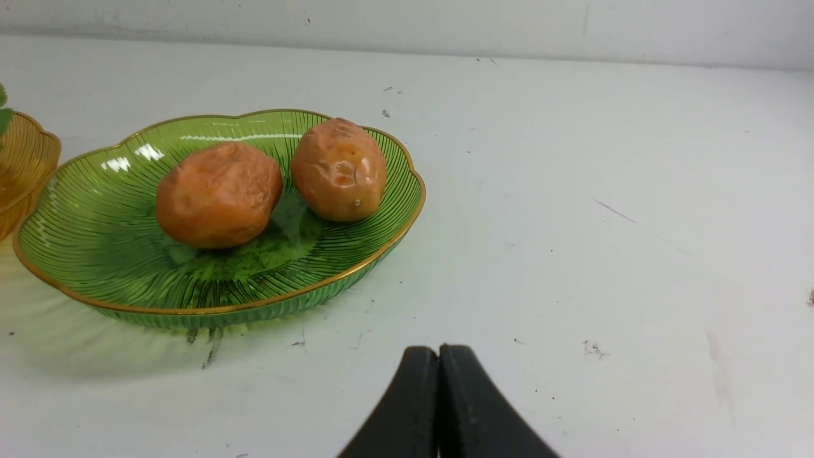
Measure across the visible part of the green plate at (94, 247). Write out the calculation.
True span ≈ 23.3 cm
Edges: (14, 237), (422, 204)
Span in the image = √((422 − 14)² + (237 − 204)²) = 409 px
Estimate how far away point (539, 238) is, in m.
0.406
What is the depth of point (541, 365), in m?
0.309
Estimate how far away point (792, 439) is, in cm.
27.3
